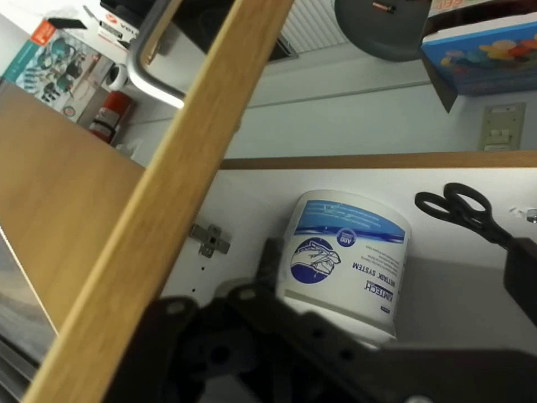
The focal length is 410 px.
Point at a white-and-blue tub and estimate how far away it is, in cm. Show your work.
Position in the image: (347, 262)
Endpoints: (335, 312), (353, 194)
Size in pixels = sqrt((353 - 335)**2 + (312 - 194)**2) = 119 px
Actual size ~ 14.1 cm
Distance from the camera = focal length * actual size / size in pixels = 410 * 14.1 / 119 = 48.6 cm
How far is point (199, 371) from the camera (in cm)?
11.4
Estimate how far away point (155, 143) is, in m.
1.540
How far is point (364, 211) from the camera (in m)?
0.489
